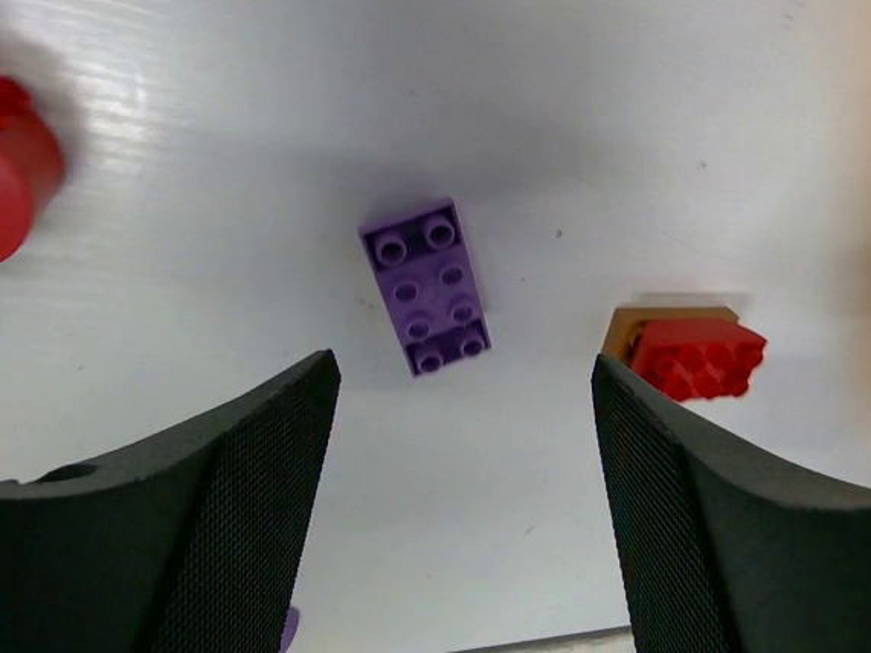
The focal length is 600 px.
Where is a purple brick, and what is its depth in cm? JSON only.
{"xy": [415, 249], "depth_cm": 19.2}
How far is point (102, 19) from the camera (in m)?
0.15
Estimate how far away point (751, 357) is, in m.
0.26
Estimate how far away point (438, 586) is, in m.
0.33
